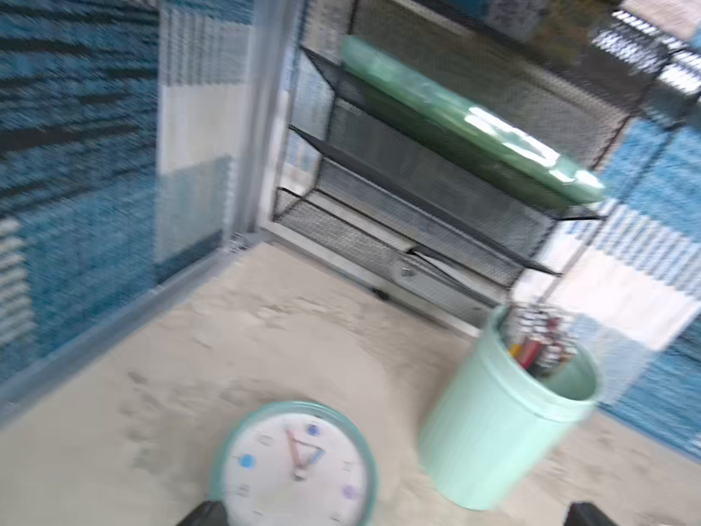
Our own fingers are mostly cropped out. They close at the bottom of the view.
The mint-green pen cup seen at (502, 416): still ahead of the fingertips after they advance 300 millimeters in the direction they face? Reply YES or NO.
NO
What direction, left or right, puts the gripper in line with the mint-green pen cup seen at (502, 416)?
right
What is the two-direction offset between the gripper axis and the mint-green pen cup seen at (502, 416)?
79 millimeters right, 116 millimeters down
